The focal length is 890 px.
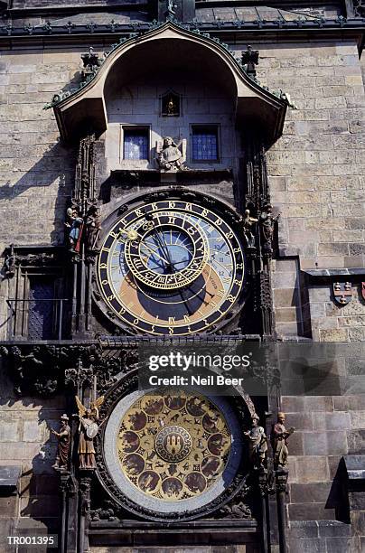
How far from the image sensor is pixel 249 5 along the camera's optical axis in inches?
661

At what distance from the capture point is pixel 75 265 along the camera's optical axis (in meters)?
13.1

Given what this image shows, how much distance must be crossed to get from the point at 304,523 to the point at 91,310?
424cm

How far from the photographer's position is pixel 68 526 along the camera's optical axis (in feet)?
37.7

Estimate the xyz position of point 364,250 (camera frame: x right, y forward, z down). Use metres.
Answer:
(2.78, 13.55, -0.39)

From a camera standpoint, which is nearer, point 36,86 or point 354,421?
point 354,421

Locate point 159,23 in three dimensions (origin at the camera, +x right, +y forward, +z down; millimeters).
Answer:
(-378, 14531, -4142)

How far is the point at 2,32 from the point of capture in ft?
49.7

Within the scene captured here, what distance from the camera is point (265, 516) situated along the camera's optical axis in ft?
38.1

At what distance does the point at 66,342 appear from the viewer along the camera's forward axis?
12.4m

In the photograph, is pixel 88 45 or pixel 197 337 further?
pixel 88 45

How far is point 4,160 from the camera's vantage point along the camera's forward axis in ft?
47.1

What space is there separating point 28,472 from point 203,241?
14.0ft

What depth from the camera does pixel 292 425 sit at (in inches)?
485

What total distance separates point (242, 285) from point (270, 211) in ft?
4.11

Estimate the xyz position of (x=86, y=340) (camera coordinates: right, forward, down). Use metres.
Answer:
(-1.36, 12.51, 0.90)

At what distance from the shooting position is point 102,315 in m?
13.0

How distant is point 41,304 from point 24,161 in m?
2.50

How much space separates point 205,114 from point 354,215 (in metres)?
3.02

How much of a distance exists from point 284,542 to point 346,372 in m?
2.63
